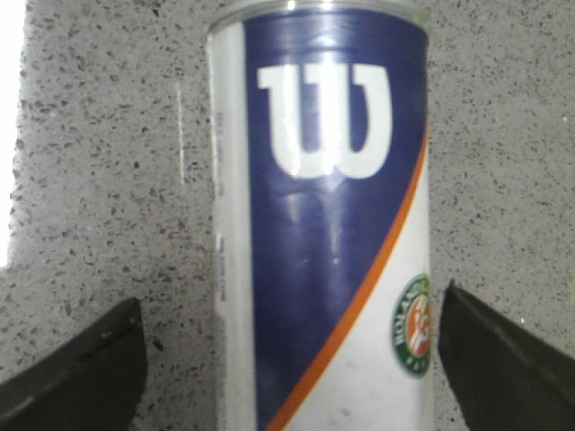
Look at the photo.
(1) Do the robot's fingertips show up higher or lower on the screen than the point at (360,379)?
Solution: higher
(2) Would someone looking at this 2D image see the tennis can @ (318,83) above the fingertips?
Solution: yes
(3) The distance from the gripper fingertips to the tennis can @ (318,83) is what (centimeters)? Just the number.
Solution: 6.4
